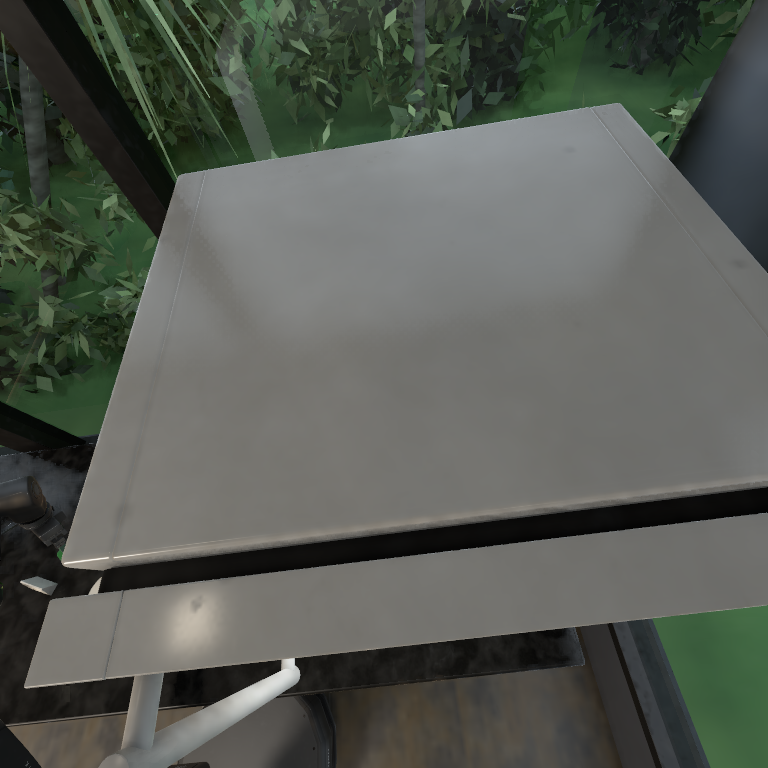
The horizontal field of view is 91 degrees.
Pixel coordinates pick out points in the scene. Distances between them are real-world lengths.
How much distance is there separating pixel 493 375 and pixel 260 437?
0.183 meters

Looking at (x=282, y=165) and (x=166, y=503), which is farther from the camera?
(x=282, y=165)

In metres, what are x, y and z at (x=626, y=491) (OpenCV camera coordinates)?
(0.153, 0.068, 0.236)

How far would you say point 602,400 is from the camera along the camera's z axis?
0.268 metres

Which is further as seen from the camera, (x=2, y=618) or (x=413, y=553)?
(x=2, y=618)

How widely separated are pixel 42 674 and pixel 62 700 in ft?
3.783

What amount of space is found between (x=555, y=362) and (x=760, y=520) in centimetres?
15.0

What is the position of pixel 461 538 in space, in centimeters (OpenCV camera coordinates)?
(5.1, 10.2, 24.7)

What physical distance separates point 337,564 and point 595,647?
70.68 inches

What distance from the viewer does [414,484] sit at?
0.826ft

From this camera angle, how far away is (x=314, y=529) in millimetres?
244

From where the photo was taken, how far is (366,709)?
157.0 cm

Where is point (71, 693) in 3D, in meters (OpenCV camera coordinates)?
(-0.804, 0.796, 0.963)

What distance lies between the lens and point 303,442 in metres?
0.275

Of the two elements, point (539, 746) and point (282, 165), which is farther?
point (539, 746)

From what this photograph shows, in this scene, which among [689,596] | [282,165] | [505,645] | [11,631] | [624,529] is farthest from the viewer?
[11,631]

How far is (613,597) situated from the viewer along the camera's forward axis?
0.212m

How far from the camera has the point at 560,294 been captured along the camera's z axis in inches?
12.54

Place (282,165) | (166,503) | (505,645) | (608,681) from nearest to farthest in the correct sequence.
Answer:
(166,503) → (282,165) → (505,645) → (608,681)

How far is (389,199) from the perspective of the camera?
407mm

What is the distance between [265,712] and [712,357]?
1.816 meters

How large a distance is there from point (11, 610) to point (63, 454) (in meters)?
0.472

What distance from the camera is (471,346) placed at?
0.302 meters
